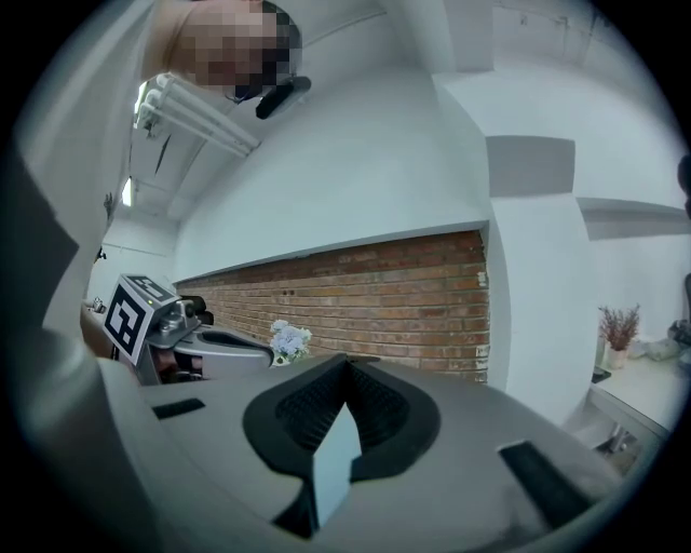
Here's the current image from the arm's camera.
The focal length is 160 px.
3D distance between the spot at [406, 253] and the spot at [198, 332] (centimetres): 76
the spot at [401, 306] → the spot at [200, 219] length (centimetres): 293
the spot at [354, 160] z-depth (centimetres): 75
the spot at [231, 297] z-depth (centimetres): 139
